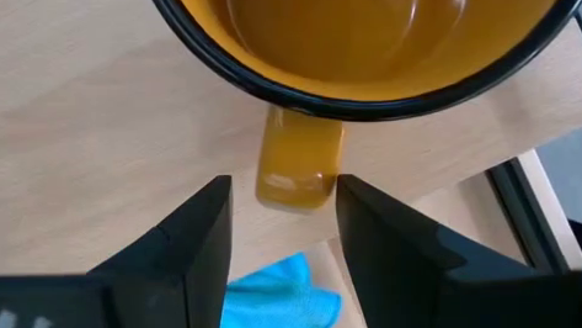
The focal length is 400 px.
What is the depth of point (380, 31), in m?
0.15
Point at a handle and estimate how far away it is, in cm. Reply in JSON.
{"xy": [302, 138], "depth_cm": 11.2}
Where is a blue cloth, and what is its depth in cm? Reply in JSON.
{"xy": [277, 311], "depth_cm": 29.9}
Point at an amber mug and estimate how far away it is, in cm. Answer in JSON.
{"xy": [364, 6], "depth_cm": 15.3}
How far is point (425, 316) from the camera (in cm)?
6.3
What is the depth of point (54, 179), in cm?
19.4
